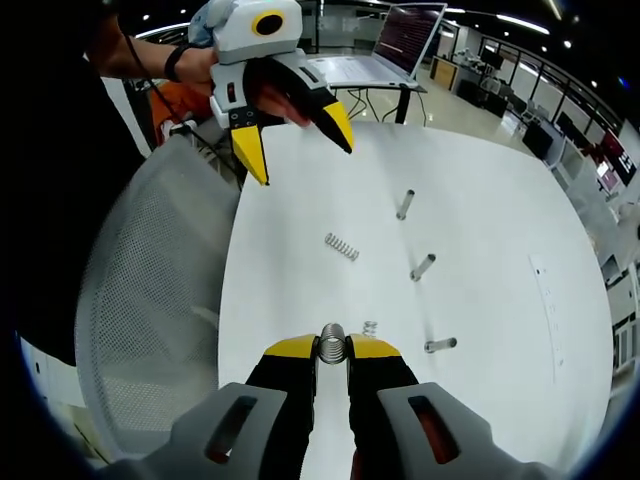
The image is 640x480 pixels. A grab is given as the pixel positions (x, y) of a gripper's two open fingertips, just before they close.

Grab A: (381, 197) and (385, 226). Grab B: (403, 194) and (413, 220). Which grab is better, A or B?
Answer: B

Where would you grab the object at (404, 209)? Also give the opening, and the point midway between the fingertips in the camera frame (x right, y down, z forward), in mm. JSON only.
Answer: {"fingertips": [[395, 202], [414, 211]], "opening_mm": 33, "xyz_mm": [117, -58, 307]}

